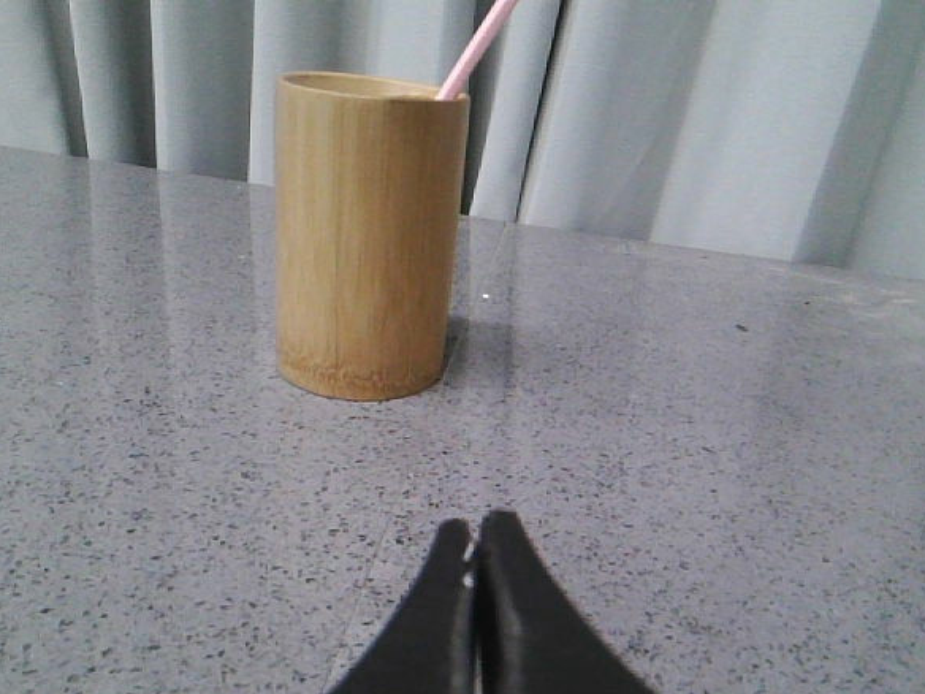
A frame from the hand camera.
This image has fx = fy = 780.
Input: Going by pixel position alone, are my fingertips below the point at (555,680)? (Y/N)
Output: N.
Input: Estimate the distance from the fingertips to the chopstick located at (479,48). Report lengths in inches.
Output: Something like 10.9 in.
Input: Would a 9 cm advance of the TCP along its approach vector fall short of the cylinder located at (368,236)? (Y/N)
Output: Y.
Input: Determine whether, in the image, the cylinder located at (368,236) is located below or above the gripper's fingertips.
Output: In the image, the cylinder located at (368,236) is above the gripper's fingertips.
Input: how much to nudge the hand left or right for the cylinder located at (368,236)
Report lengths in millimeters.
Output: Maybe 46 mm left.
